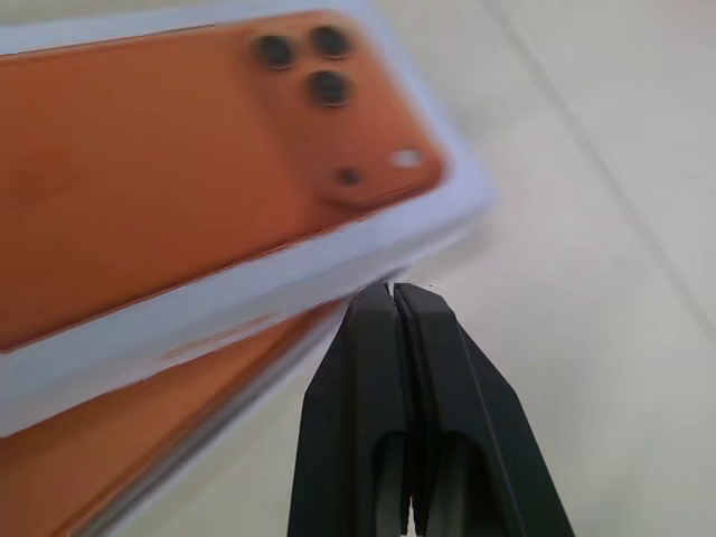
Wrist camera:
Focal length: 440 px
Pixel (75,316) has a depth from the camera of 10 cm.
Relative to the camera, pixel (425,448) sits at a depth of 6 cm.
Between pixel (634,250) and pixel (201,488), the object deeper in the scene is pixel (634,250).
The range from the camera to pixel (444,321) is 7 cm.
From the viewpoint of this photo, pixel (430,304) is 8 cm away.
